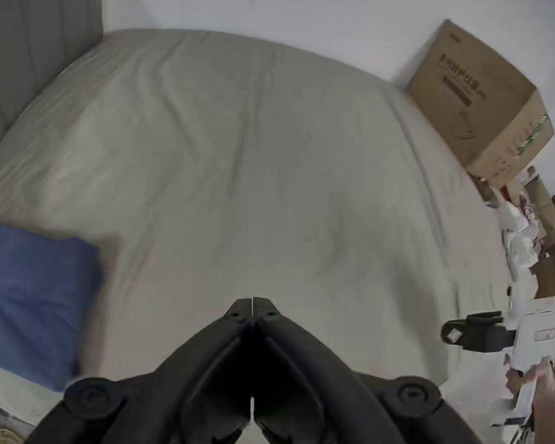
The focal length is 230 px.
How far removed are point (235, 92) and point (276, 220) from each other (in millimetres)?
344

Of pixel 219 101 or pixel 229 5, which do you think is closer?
pixel 219 101

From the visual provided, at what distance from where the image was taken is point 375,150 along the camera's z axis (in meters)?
0.545

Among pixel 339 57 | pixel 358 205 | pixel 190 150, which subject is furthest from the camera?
pixel 339 57

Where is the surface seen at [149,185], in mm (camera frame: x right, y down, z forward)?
(-187, -53, 307)

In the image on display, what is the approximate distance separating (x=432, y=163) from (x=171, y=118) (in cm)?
75.7

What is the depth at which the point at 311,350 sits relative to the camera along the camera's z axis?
0.233 ft

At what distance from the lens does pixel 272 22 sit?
0.727 metres

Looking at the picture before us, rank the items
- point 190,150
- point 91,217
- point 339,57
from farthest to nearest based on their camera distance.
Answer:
point 339,57
point 190,150
point 91,217

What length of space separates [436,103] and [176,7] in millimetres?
1227

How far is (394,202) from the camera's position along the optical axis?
46.5 centimetres

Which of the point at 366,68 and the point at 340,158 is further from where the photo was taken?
the point at 366,68

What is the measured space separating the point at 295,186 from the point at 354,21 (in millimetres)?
927

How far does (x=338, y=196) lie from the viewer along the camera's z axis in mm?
417

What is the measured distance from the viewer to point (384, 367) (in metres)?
0.285

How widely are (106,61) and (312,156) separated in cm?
63.6

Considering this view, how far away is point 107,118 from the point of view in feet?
1.110

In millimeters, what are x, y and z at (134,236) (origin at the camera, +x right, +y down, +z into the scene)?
(-184, 21, 265)

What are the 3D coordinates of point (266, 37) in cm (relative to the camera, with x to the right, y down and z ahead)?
(-2.4, -77.4, 78.3)

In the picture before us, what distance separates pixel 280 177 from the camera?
1.294 feet

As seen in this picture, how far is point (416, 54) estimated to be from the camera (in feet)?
2.857

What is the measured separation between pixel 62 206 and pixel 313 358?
14.47 inches

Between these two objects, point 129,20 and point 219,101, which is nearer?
point 219,101
